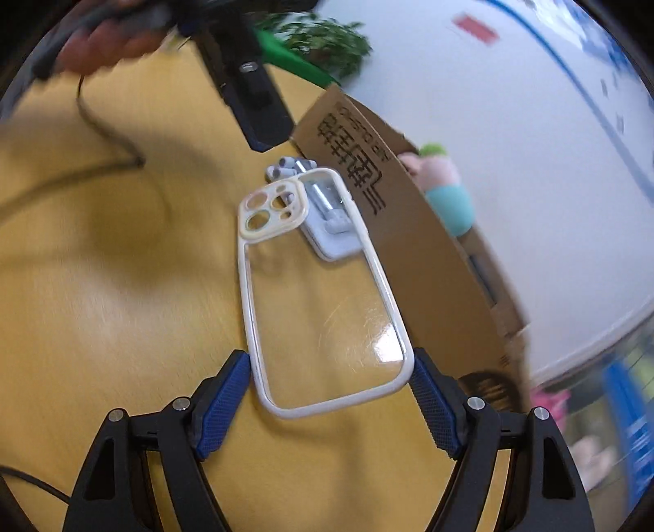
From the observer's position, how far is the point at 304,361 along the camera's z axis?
13.7 cm

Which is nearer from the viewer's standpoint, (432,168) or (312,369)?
(312,369)

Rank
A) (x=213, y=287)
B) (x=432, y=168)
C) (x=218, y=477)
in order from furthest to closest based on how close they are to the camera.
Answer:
1. (x=432, y=168)
2. (x=213, y=287)
3. (x=218, y=477)

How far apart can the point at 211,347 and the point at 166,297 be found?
0.03 metres

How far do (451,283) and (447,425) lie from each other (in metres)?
0.17

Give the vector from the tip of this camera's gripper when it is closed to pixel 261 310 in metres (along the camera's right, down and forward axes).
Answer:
(-0.039, -0.020, 0.008)

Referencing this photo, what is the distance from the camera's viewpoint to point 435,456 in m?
0.16

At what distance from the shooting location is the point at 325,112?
0.787 feet

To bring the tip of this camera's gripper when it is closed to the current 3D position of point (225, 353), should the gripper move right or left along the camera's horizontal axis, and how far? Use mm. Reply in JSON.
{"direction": "left", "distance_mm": 51}

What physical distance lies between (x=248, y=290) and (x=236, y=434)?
75 millimetres

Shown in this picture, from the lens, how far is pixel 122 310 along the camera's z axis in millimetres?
85

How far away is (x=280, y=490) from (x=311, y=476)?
19 millimetres

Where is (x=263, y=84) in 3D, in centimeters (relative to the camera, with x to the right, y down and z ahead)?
(-3.5, -10.6, 10.2)

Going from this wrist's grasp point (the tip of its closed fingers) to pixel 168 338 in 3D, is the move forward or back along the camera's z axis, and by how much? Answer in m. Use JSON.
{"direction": "back", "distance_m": 0.033}

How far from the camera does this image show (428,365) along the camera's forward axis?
0.09m

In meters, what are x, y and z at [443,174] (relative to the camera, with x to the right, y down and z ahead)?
(0.211, -0.197, 0.406)

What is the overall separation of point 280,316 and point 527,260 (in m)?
1.01

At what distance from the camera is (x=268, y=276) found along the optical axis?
15.1cm

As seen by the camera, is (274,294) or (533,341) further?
(533,341)

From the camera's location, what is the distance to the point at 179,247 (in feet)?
0.39

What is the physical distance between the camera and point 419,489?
5.30 inches

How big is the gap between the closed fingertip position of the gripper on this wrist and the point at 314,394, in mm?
27

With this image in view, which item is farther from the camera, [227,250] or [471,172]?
[471,172]

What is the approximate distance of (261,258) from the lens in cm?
15.5

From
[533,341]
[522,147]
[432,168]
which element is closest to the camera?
[432,168]

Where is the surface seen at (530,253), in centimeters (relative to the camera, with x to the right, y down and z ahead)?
(77.6, -10.7, 74.8)

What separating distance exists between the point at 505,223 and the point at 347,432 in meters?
0.98
